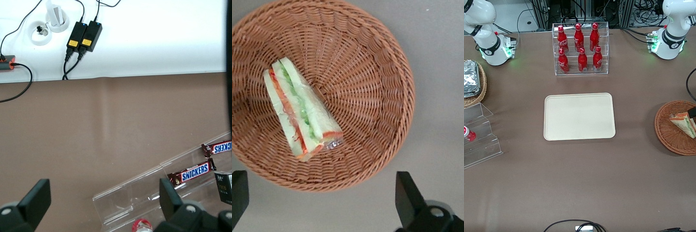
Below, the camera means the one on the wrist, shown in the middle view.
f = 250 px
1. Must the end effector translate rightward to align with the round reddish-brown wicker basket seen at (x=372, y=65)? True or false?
true
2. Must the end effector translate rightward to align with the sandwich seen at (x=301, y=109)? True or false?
false
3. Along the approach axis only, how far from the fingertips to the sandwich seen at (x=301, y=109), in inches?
approximately 6.4 in
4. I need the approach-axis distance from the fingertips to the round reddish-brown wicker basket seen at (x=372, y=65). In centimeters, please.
approximately 23.2 cm
